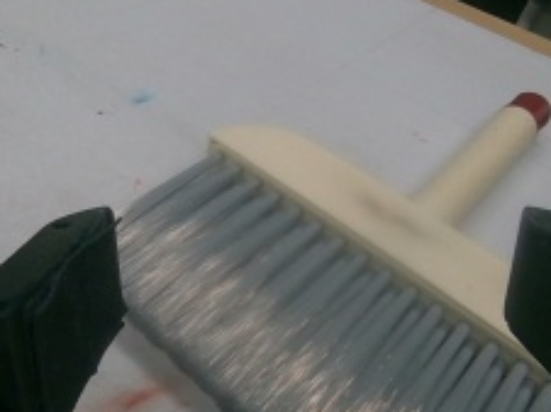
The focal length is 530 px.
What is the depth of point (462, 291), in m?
0.17
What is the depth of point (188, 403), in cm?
15.0
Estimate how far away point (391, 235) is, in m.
0.18
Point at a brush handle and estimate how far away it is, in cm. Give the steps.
Position in the image: (471, 171)
Opposite edges: (471, 141), (503, 174)
Apparent size = sqrt((503 - 471)**2 + (174 - 141)**2) = 46 px
Physical size ~ 2.1 cm
Distance from the camera = focal length * physical size / apparent size = 530 * 2.1 / 46 = 24.2 cm
